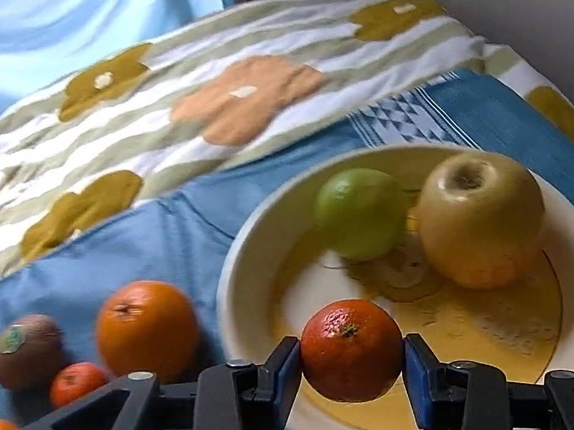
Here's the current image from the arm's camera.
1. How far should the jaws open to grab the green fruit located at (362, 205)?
It measures about 5.1 cm.
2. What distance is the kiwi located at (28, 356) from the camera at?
22.7 cm, roughly.
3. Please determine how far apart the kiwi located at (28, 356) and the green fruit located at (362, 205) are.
They're about 23.0 cm apart.
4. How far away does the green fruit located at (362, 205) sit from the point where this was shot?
I'd say 24.4 cm.
